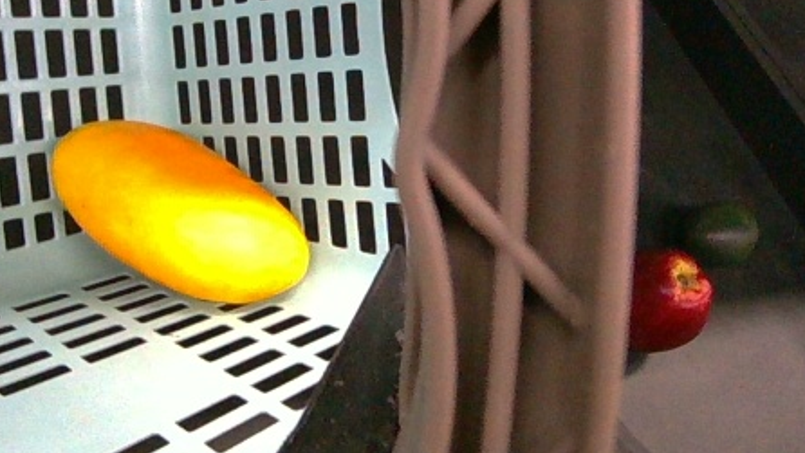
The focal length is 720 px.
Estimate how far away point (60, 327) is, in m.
0.27
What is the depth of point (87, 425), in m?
0.21
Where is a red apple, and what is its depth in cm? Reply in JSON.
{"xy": [670, 284], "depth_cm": 55.6}
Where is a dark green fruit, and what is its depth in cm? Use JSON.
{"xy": [721, 233], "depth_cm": 67.3}
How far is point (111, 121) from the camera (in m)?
0.32
